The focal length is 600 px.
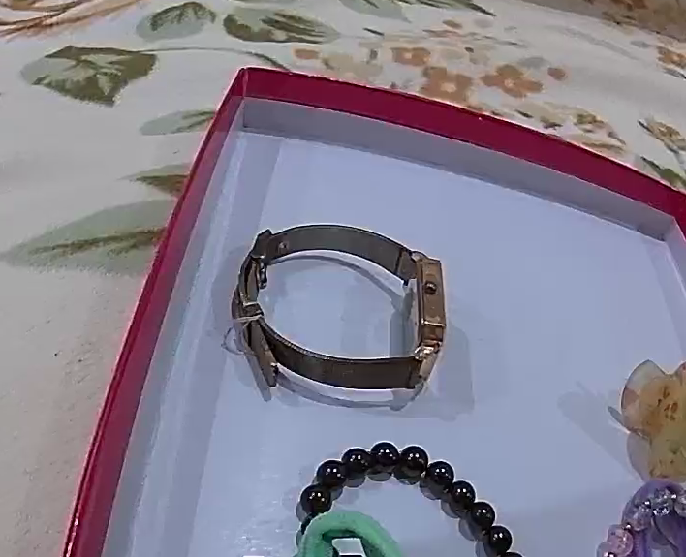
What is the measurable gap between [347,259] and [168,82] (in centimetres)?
16.5

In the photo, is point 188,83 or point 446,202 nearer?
point 446,202

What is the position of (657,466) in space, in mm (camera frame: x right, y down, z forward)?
(100, 53, 162)

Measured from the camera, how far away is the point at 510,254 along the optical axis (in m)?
0.223

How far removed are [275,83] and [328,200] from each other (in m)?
0.057

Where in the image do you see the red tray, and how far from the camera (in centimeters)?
(137, 382), 13.4 centimeters

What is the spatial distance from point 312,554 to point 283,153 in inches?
6.33

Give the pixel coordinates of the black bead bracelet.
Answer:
(461,496)

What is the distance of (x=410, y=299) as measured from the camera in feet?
0.599

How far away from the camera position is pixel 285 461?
14.4 cm

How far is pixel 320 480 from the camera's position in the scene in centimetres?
13.8

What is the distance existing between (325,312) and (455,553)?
0.266ft

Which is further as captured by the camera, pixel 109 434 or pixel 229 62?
pixel 229 62

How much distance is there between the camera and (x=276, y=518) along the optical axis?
0.133 meters

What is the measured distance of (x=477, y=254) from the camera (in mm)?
218

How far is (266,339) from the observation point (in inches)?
6.23

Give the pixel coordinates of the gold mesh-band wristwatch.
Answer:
[342, 317]

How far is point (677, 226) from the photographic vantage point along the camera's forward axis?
0.257 metres

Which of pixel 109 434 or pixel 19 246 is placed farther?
pixel 19 246

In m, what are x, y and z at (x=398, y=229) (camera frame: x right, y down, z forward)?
(0.020, -0.018, 0.218)
